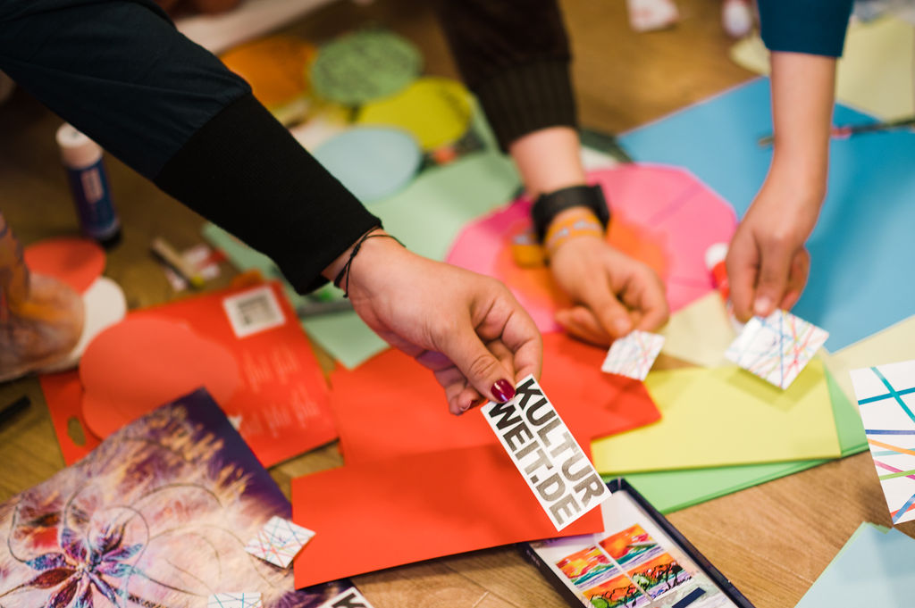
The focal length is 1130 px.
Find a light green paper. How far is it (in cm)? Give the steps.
Pixel: (745, 476)
Edge pixels: (650, 501), (860, 422)
Size in the image = sqrt((860 - 650)^2 + (501 - 422)^2) = 224 px
Actual size: about 15.8 cm
Distance = focal length * actual size / size in the image = 1130 * 15.8 / 224 = 79.7 cm
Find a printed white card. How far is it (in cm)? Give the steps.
Pixel: (545, 454)
Edge pixels: (510, 400), (583, 513)
Size in the image = sqrt((583 - 510)^2 + (513 - 400)^2) = 135 px
Actual size: about 8.9 cm
Distance = focal length * actual size / size in the image = 1130 * 8.9 / 135 = 74.5 cm
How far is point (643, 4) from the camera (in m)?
1.24
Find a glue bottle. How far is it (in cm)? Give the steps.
Pixel: (88, 186)
Edge pixels: (66, 122), (109, 245)
Size in the image = sqrt((109 - 66)^2 + (245 - 122)^2) = 130 px
Actual size: about 11.1 cm
Distance = focal length * actual size / size in the image = 1130 * 11.1 / 130 = 96.5 cm
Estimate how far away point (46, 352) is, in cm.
88.6
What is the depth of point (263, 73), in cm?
117.8
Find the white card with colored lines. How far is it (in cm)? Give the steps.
Pixel: (776, 346)
Edge pixels: (725, 356), (828, 337)
Size in the image = sqrt((828 - 725)^2 + (356 - 337)^2) = 105 px
Actual size: about 7.9 cm
Distance = focal length * actual size / size in the image = 1130 * 7.9 / 105 = 85.0 cm
